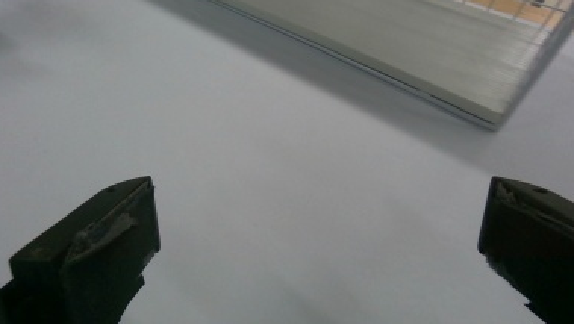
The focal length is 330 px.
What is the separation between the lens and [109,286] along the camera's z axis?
6.5cm

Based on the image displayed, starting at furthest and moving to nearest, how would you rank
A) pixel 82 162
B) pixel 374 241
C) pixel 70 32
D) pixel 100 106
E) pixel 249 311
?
1. pixel 70 32
2. pixel 100 106
3. pixel 82 162
4. pixel 374 241
5. pixel 249 311

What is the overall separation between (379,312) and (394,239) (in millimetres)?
42

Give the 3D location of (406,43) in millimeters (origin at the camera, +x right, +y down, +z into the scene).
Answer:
(105, -104, 288)

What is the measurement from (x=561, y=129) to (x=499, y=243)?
231mm

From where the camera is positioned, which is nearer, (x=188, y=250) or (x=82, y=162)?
(x=188, y=250)

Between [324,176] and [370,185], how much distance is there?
1.15 inches

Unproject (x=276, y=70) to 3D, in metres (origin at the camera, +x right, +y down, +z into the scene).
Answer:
(-0.009, -0.079, 0.285)

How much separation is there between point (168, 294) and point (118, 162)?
9.8 cm

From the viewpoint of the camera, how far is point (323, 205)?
19.8cm

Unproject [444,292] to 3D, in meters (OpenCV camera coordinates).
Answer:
(0.080, 0.067, 0.165)

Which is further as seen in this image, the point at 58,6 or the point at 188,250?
the point at 58,6

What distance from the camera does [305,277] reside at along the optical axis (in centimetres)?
17.0

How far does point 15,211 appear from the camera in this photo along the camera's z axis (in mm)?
189

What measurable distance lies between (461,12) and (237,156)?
0.900 ft

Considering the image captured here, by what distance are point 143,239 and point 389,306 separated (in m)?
0.13

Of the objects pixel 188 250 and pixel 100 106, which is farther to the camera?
pixel 100 106

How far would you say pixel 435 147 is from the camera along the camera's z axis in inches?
9.10

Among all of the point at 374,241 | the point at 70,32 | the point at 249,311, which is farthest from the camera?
the point at 70,32

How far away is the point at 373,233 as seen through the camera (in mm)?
187

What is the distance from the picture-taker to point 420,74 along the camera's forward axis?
258 millimetres

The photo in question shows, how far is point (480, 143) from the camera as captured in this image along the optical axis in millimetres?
235

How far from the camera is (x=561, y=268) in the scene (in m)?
0.07
